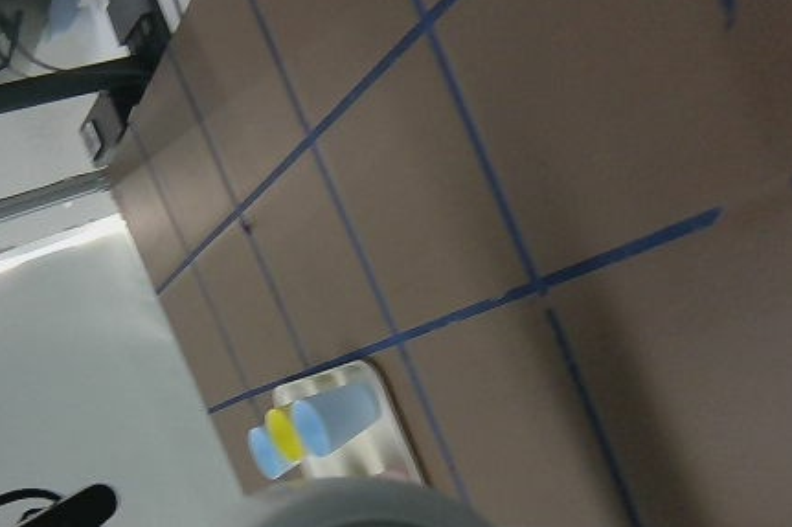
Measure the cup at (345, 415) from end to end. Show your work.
Physical span ≈ 8.9 cm
Edge pixels: (298, 432), (378, 405)
Span in the image = √((378 − 298)² + (432 − 405)²) = 84 px
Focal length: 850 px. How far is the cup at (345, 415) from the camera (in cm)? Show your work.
Depth = focal length × physical span / span in the image = 850 × 8.9 / 84 = 90.1 cm
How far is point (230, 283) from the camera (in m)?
1.06
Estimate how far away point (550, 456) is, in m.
0.71
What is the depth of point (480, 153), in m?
0.66
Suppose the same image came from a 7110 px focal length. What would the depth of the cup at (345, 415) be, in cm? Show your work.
Depth = focal length × physical span / span in the image = 7110 × 8.9 / 84 = 753.3 cm
